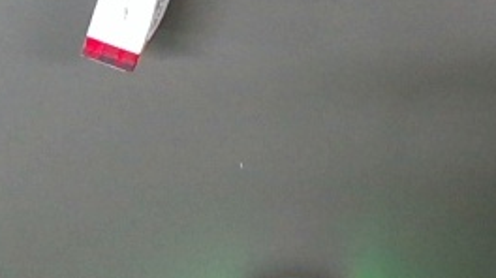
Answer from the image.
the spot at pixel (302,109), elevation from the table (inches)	0.0
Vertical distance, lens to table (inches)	23.4
